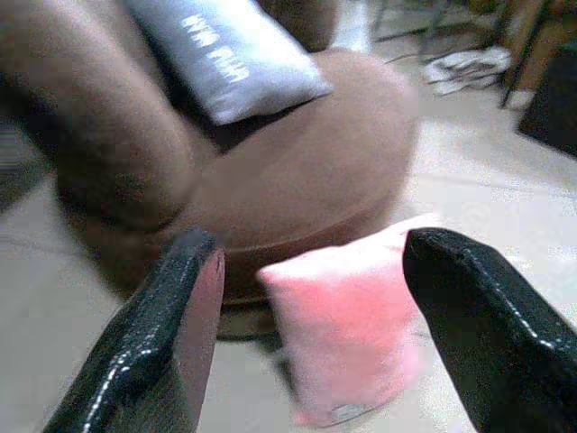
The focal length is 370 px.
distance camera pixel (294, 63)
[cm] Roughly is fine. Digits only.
64

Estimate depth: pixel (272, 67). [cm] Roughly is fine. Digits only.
60

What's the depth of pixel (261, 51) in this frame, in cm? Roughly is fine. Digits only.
60

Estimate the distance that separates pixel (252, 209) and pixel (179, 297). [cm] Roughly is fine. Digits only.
49

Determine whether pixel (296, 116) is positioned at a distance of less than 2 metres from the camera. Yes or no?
Yes.

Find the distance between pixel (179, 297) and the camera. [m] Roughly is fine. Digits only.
0.07

